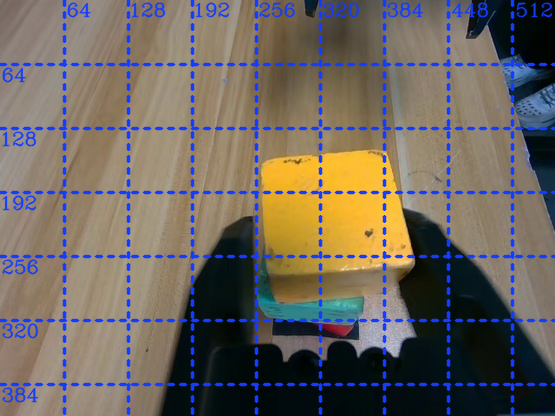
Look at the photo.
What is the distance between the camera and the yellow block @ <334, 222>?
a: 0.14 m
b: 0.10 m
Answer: b
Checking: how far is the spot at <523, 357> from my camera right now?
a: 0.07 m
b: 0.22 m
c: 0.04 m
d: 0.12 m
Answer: a
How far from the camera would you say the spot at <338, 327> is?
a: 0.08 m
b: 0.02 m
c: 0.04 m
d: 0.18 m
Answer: d
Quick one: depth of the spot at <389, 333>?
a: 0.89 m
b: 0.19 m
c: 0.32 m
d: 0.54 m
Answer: b
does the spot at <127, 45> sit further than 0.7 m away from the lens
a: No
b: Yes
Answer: a
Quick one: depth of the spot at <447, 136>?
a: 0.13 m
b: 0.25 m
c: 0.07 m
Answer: b
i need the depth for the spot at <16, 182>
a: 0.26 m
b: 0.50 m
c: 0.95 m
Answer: a
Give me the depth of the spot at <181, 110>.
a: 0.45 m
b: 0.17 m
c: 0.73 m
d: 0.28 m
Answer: d
